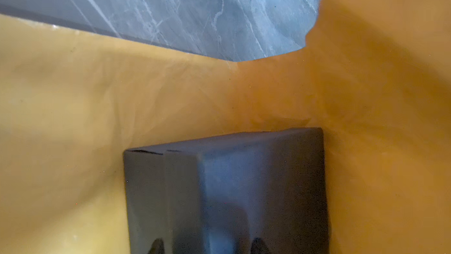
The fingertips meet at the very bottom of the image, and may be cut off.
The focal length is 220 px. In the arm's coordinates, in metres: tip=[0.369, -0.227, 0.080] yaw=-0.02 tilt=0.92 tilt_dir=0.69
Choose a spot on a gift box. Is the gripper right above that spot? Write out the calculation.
Gift box: pixel (226, 179)
Going straight down, the gripper lands at: (207, 253)
Offset right in the picture: about 0.001 m
Offset up in the picture: about 0.030 m
Picture right, in the arm's axes = (cos(yaw), sin(yaw)) = (cos(-0.02), sin(-0.02)) = (1.000, -0.020)
Picture up, in the arm's axes = (-sin(yaw), cos(yaw)) = (0.020, 1.000)
Move = offset right * picture right + offset up * picture up = 0.001 * (1.000, -0.020) + 0.030 * (0.020, 1.000) = (0.002, 0.030) m
New position = tip + move = (0.369, -0.227) + (0.002, 0.030) = (0.371, -0.197) m
Length of the move = sqrt(0.002^2 + 0.030^2) = 0.030 m
Lined up (within 0.02 m)? 0.030 >= 0.02, so no
